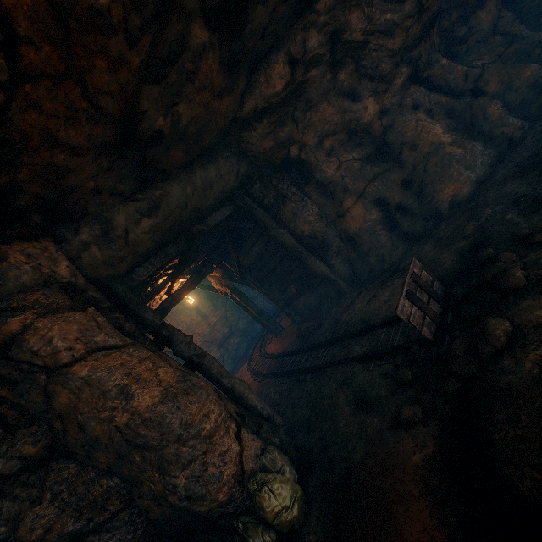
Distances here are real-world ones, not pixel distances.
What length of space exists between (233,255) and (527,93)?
8.31 m

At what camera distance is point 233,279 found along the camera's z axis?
1065 centimetres

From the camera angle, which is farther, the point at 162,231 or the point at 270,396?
the point at 270,396

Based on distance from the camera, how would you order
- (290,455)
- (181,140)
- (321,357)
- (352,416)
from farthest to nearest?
(321,357) → (181,140) → (290,455) → (352,416)

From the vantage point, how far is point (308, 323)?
352 inches

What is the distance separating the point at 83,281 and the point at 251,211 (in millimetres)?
4548

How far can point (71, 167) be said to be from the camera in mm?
3273

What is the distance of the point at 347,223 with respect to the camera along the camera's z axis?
748 centimetres

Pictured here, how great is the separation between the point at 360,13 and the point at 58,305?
25.3ft

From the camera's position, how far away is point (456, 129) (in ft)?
22.2

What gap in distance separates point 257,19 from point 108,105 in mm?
2827

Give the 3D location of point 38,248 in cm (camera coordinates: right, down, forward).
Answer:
(-325, -31, 379)

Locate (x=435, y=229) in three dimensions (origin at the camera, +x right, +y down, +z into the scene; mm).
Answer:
(3713, -945, 6109)

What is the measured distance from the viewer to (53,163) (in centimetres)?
303

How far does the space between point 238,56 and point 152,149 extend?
6.93ft

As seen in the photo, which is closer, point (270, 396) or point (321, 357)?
point (321, 357)

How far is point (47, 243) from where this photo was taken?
12.7 feet

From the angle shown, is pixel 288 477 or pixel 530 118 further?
pixel 530 118

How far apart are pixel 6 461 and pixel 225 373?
9.68 feet

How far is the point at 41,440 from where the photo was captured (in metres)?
3.56

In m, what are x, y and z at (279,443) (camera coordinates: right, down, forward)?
(0.13, 2.70, 4.25)

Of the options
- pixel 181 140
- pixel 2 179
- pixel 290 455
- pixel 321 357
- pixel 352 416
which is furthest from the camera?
pixel 321 357

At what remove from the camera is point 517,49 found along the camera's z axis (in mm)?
6914
